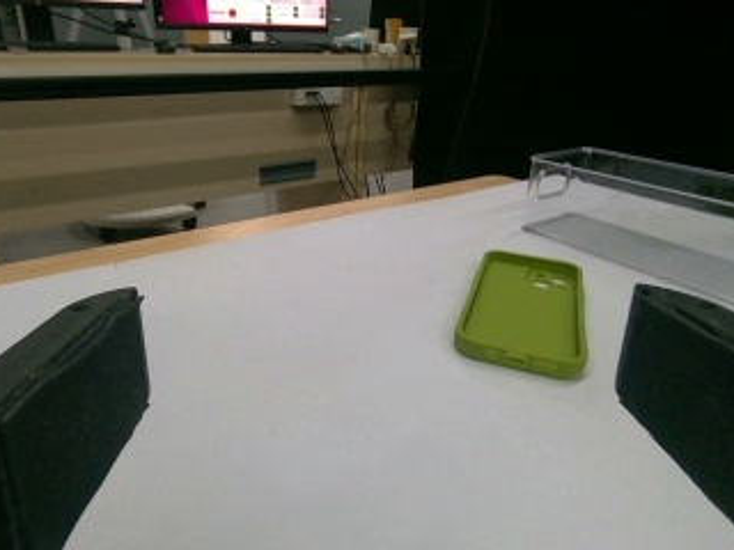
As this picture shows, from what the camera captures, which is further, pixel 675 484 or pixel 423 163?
pixel 423 163

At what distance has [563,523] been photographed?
7.94 inches

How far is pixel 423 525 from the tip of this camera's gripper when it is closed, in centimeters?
12.4

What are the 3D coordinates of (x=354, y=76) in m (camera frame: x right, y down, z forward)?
(-0.035, -0.512, 1.284)

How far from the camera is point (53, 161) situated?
1212mm

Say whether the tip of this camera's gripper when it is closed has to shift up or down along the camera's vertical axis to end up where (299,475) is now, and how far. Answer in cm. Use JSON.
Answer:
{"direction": "down", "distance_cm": 7.9}

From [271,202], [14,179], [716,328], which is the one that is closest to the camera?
[716,328]

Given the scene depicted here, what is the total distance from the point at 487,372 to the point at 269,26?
1741mm

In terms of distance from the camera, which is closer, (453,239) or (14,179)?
(453,239)

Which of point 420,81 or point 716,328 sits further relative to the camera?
point 420,81

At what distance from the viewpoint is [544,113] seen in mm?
1266

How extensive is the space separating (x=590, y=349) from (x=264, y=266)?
0.803ft

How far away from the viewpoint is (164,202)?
142.9cm

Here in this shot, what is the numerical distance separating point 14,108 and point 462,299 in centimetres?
124.6

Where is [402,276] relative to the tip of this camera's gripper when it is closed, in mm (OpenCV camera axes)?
(27, -7, 291)

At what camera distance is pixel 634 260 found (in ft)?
1.450

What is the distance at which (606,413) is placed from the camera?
26.5 centimetres

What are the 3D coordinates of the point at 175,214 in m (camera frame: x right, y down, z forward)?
(-0.802, -0.254, 2.021)

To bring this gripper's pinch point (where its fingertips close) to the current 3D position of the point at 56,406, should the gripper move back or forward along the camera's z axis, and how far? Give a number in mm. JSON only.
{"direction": "back", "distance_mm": 53}

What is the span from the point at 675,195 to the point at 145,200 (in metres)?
1.336

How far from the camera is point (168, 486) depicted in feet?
0.663

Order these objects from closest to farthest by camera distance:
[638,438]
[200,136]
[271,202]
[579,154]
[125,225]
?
[638,438] → [579,154] → [200,136] → [125,225] → [271,202]

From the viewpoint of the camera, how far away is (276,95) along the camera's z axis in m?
1.512

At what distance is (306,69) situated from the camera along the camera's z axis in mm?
1453

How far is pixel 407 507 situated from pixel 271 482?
0.057 meters

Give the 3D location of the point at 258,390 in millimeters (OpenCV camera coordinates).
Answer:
(-59, 62, 263)
